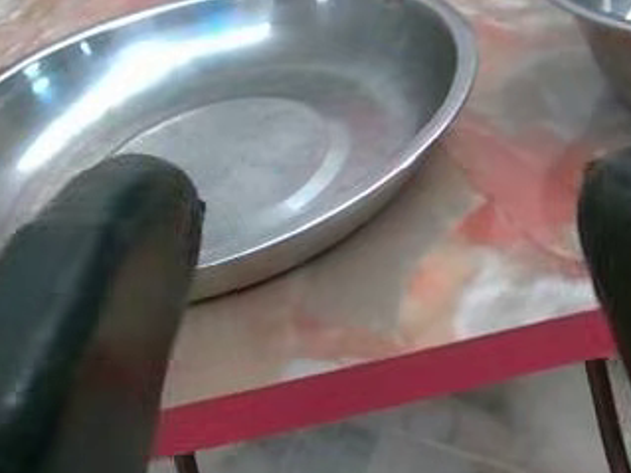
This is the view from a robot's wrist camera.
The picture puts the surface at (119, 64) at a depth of 332 mm.
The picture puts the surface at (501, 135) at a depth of 263 mm.
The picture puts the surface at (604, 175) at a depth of 92 mm.
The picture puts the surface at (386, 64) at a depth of 293 mm.
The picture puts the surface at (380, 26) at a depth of 300 mm.
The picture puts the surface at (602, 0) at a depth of 265 mm.
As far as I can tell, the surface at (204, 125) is 308 mm from the camera.
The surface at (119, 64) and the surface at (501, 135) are 160 mm apart.
